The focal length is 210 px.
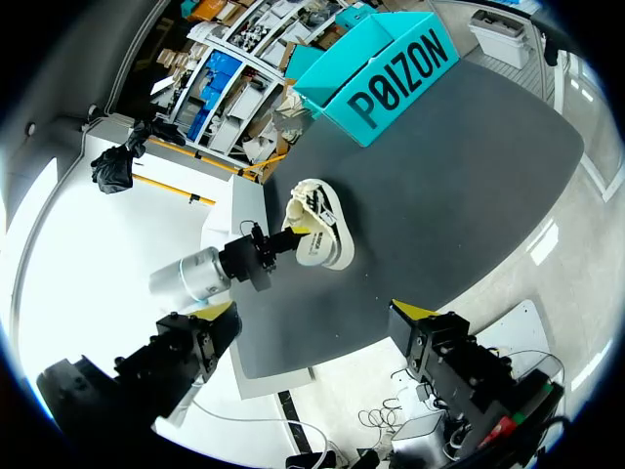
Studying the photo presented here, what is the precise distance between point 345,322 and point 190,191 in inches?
88.88

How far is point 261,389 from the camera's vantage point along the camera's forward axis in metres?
0.983

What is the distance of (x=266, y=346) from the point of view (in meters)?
0.558

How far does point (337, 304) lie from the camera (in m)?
0.417

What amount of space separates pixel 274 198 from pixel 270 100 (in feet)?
6.862

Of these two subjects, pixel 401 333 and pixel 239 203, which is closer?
pixel 401 333

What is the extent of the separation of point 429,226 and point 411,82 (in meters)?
0.331

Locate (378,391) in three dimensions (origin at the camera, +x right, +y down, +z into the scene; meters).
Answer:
(0.382, 0.947, 0.917)

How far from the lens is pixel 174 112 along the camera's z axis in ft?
5.215

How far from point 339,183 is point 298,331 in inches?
15.33

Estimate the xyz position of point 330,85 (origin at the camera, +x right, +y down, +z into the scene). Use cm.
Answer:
(5.2, -48.0, 54.5)

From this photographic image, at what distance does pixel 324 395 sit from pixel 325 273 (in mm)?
1300

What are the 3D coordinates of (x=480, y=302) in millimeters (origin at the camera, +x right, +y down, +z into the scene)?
(786, 328, 693)

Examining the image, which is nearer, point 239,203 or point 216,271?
point 216,271

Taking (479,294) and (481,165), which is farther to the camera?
(479,294)

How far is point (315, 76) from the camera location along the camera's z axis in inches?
20.18

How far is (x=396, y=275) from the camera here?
0.342 m

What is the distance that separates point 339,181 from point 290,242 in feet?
0.666

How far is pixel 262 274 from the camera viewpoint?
0.361 meters

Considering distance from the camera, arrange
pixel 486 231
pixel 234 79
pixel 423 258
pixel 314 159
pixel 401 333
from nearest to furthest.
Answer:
pixel 401 333 < pixel 486 231 < pixel 423 258 < pixel 314 159 < pixel 234 79

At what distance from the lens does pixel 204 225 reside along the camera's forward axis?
0.907 m

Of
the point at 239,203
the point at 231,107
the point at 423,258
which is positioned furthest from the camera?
the point at 231,107

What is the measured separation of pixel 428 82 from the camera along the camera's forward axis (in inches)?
13.27
